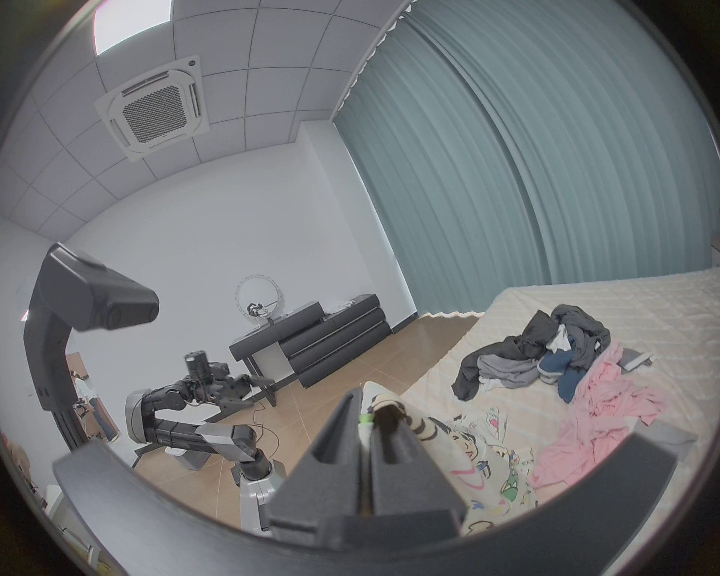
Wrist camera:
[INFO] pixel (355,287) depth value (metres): 2.552
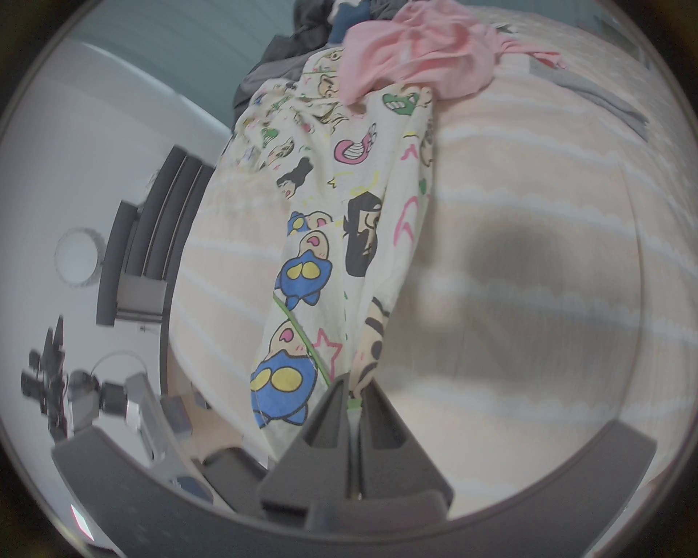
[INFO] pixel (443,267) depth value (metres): 0.128
